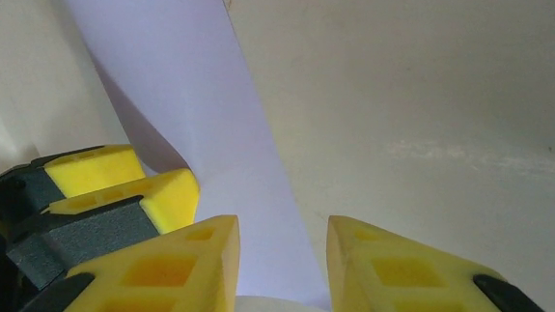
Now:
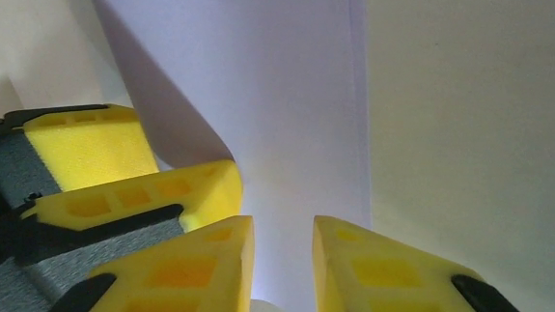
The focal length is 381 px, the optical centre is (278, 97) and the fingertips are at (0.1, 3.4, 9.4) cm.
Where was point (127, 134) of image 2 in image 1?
[118, 162]
